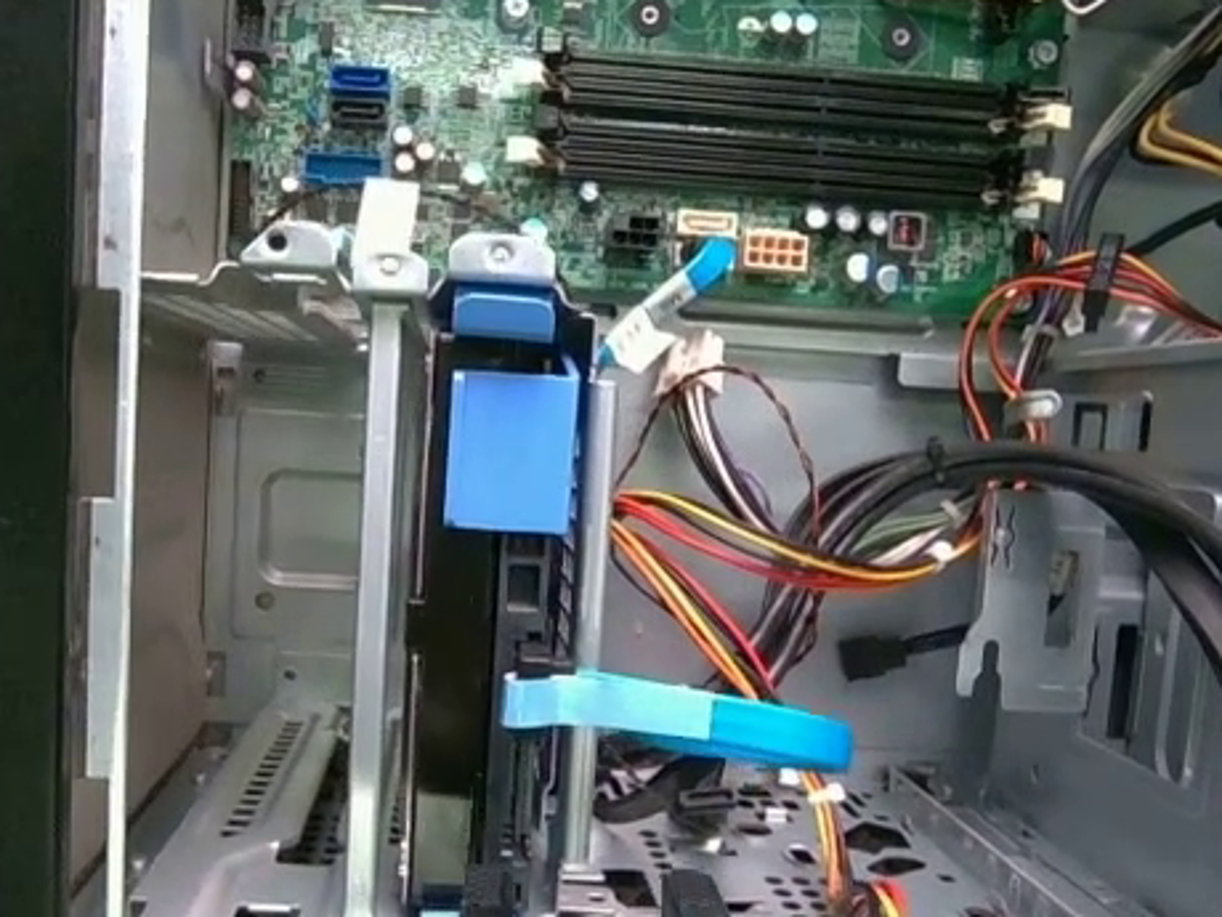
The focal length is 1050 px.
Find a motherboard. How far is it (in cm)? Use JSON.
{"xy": [614, 62], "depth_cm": 30.0}
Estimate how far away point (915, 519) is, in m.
0.314
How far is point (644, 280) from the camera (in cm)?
31.2
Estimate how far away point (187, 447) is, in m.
0.295
